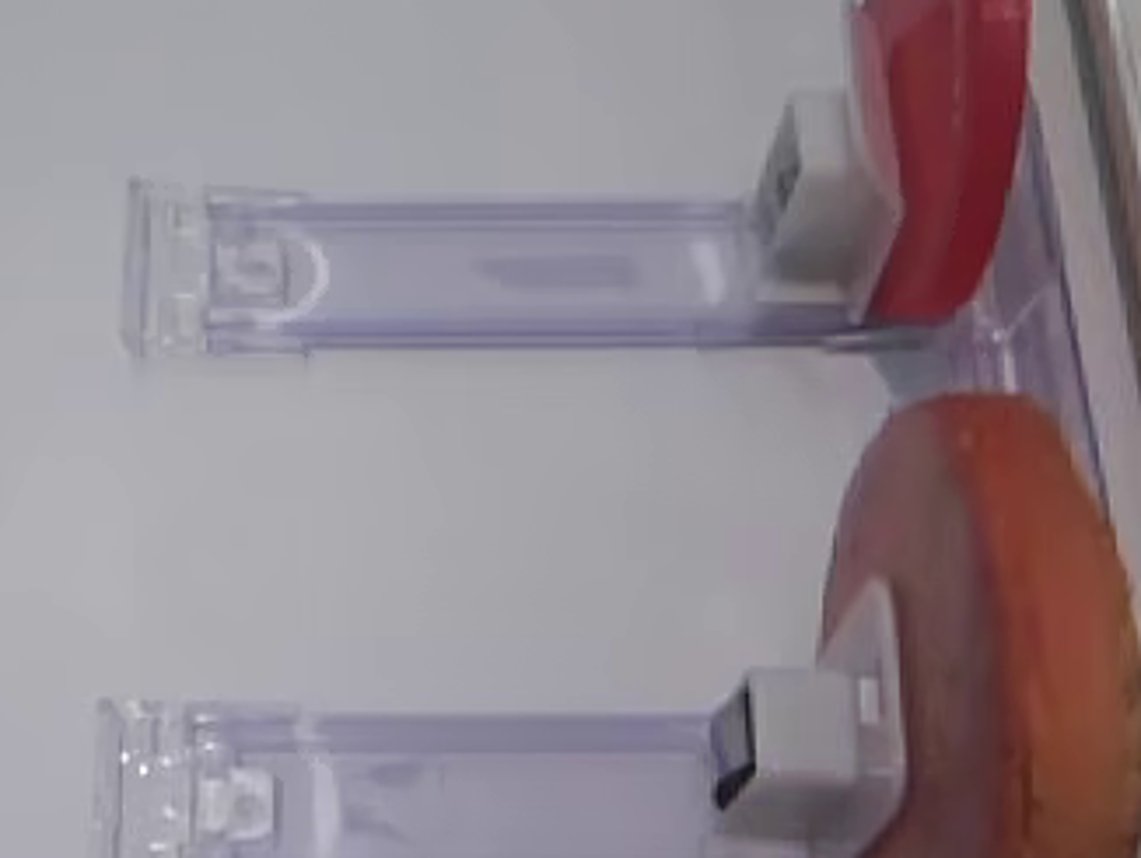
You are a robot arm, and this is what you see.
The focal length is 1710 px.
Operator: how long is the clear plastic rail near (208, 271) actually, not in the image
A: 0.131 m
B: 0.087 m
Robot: A
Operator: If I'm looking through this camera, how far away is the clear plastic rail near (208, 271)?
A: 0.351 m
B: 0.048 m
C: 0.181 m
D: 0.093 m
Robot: A
